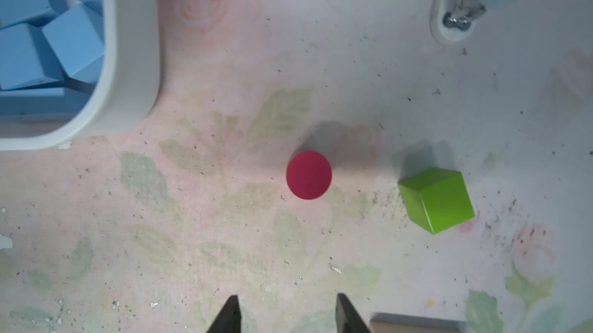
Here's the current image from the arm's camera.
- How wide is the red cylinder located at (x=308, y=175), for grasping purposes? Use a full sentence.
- The real width of the red cylinder located at (x=308, y=175) is roughly 0.029 meters.
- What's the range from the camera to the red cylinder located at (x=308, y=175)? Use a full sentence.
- The z-distance from the camera to the red cylinder located at (x=308, y=175) is 0.150 meters.
